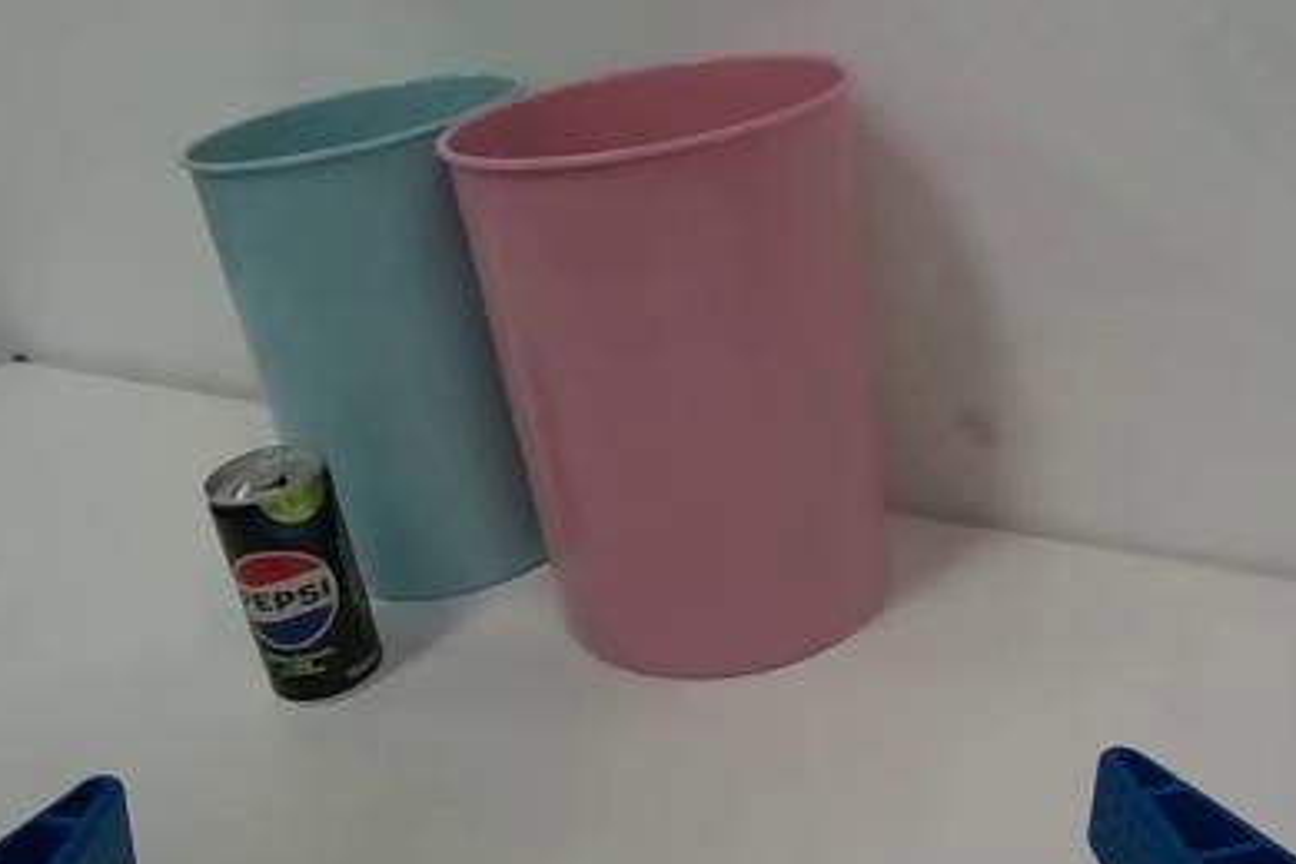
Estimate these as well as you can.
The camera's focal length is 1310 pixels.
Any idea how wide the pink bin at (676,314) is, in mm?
141mm
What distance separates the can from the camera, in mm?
542mm
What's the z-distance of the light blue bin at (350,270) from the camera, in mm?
564mm
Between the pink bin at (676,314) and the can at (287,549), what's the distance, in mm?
195mm
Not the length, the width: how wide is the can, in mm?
50mm
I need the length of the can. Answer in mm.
112mm
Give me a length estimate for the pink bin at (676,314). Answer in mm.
262mm
